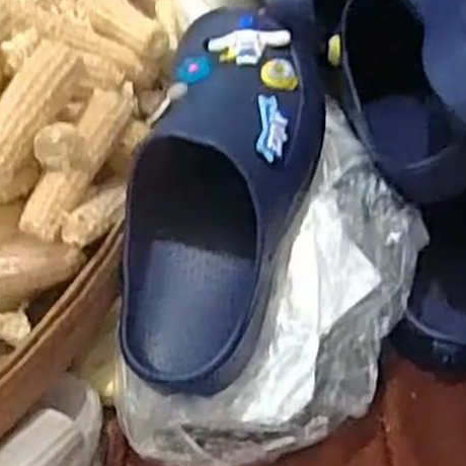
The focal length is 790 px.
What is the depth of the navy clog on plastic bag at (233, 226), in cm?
55.8
